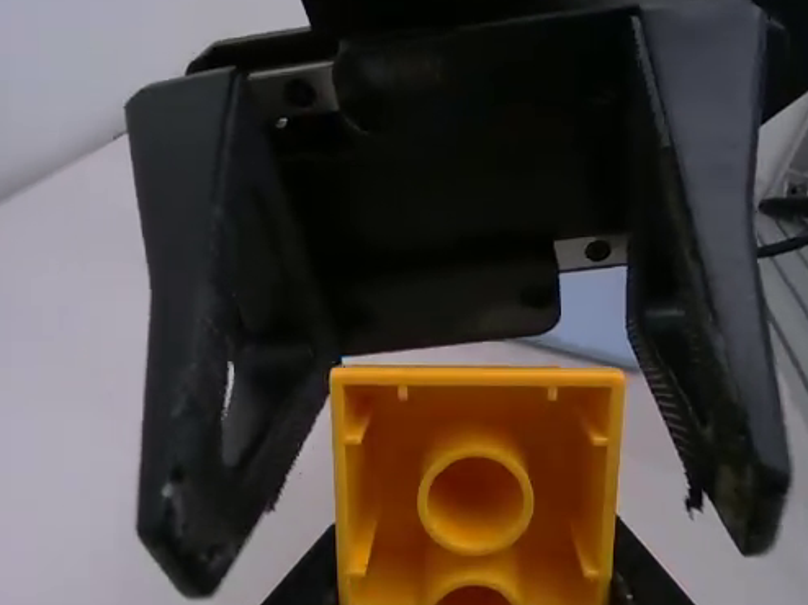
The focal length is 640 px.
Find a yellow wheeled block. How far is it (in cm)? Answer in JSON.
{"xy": [476, 471], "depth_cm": 8.0}
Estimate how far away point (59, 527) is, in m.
0.30
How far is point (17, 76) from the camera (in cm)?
52.4
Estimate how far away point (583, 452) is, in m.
0.08
